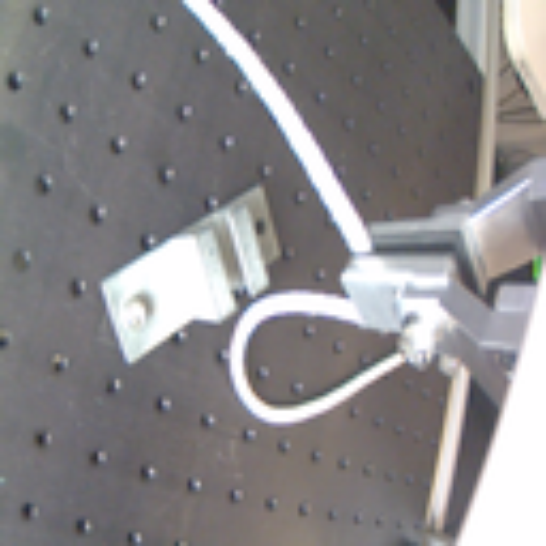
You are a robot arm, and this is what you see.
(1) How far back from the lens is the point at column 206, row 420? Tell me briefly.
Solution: Close to 21.0 cm.
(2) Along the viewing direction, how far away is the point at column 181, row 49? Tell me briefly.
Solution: Close to 20.1 cm.
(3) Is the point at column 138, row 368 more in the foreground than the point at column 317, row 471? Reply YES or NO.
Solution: YES
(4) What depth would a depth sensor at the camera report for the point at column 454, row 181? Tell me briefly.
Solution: 34.2 cm, roughly.
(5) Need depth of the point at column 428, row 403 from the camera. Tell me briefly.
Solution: Roughly 31.8 cm.
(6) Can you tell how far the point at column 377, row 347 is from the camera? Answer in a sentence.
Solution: Its depth is about 28.1 cm.
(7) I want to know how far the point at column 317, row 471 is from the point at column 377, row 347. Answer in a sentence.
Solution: It comes to 7.2 cm.
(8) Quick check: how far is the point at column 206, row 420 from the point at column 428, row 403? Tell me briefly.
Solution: About 18.6 cm, straight-line.
